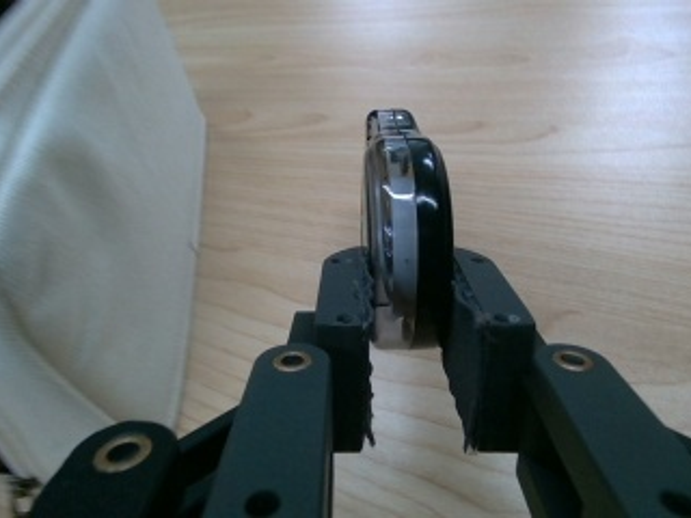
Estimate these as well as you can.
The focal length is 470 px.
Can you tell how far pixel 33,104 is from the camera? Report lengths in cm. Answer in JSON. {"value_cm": 10.8}
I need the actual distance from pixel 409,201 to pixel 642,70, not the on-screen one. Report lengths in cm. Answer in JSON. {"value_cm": 20.0}
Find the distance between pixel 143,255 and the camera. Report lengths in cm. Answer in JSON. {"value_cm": 15.0}
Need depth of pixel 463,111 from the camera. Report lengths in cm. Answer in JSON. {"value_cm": 23.1}
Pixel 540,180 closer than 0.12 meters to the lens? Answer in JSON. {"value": false}
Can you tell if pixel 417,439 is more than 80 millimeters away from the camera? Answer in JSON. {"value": true}
